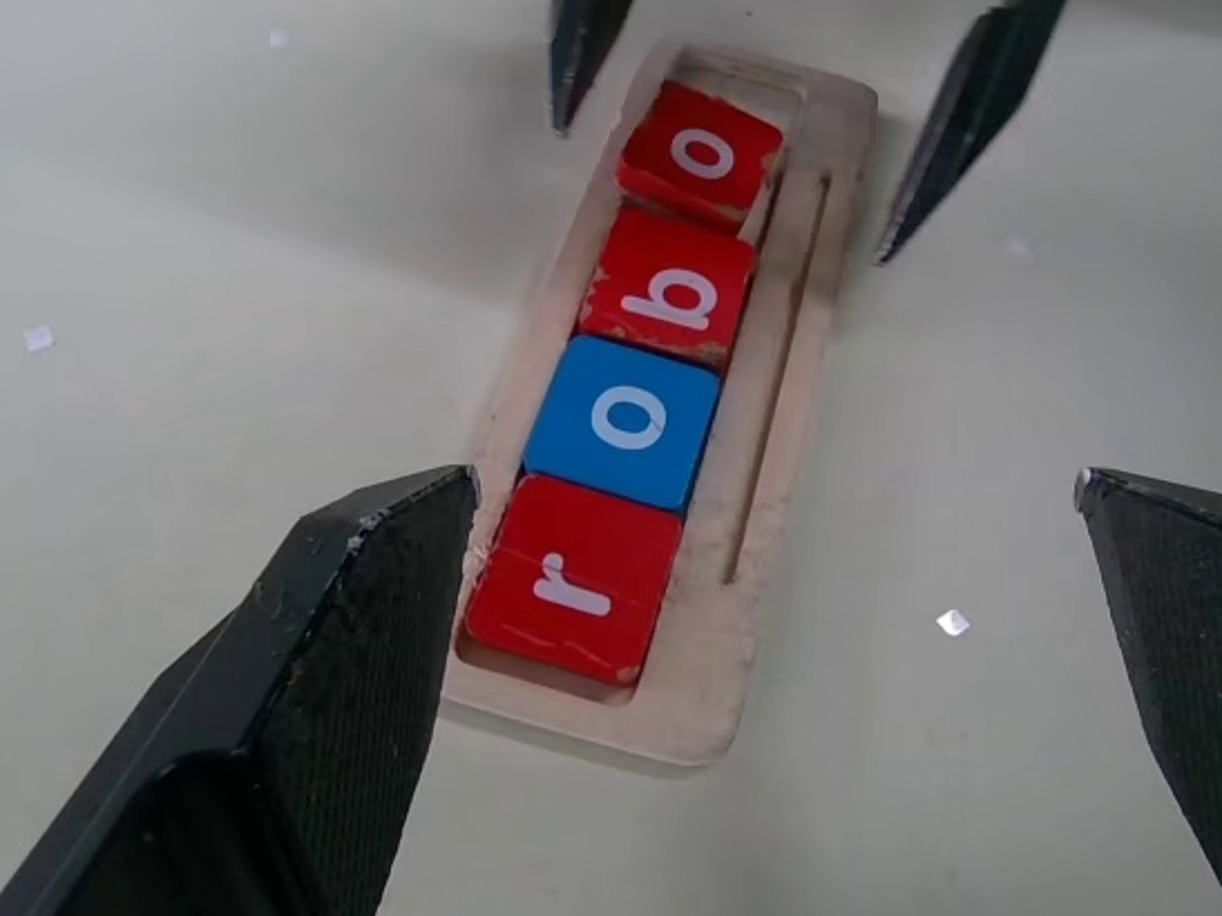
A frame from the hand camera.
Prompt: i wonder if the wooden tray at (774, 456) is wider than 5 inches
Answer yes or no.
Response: No

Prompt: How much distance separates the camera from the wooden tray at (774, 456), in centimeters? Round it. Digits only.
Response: 17

